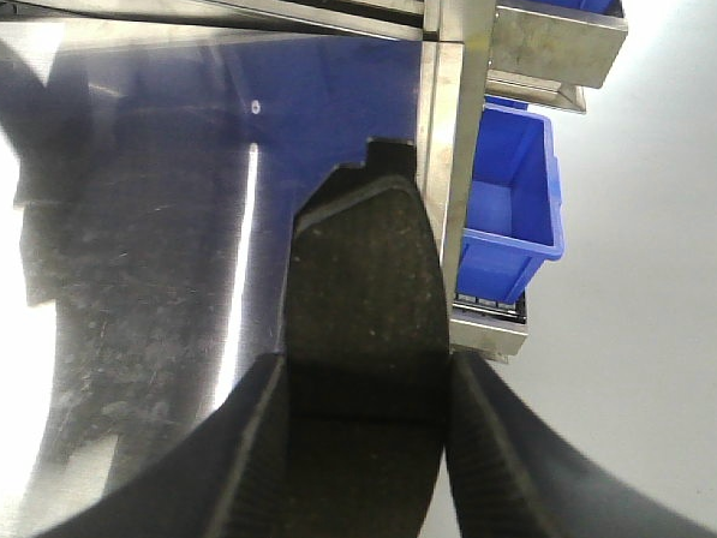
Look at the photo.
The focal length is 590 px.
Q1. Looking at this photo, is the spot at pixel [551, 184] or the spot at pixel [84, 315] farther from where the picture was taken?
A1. the spot at pixel [551, 184]

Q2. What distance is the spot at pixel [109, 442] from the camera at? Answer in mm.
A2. about 326 millimetres

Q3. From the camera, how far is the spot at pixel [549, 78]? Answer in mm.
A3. about 618 millimetres

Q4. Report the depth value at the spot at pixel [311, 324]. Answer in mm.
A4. about 116 millimetres

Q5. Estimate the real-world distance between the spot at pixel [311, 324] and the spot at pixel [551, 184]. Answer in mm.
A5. about 1050 millimetres

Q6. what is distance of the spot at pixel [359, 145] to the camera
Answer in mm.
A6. about 457 millimetres

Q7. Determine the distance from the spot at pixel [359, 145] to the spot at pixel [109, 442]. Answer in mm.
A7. about 267 millimetres

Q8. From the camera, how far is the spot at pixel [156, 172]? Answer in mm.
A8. about 441 millimetres

